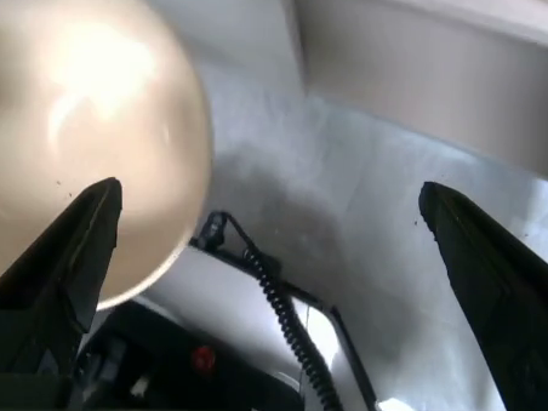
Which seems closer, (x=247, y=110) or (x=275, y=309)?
(x=275, y=309)

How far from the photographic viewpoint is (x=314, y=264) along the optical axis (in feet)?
2.335

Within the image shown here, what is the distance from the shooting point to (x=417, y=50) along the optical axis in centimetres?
57.0

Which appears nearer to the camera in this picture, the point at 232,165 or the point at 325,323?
the point at 325,323

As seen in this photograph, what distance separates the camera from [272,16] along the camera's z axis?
365mm

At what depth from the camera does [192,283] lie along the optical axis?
495 mm

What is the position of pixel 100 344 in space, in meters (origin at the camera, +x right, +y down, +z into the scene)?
(-0.246, 0.197, 0.543)

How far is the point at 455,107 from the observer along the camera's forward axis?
1.855 ft

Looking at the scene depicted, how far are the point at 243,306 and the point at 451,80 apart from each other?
1.374ft

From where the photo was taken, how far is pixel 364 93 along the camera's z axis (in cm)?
58.0

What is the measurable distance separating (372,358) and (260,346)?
0.288 metres

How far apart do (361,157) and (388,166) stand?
0.157ft

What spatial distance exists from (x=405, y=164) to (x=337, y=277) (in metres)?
0.226

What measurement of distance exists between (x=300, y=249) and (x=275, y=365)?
0.266m

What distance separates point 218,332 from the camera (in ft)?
1.614

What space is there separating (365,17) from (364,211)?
0.308m

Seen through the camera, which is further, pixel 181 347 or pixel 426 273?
pixel 426 273

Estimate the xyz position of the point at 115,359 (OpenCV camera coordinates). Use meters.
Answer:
(-0.224, 0.218, 0.546)

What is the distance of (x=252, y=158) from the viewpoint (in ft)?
2.418

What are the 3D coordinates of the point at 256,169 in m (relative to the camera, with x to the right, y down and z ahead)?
(-0.035, -0.067, 0.735)

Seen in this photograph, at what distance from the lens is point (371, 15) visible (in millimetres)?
584
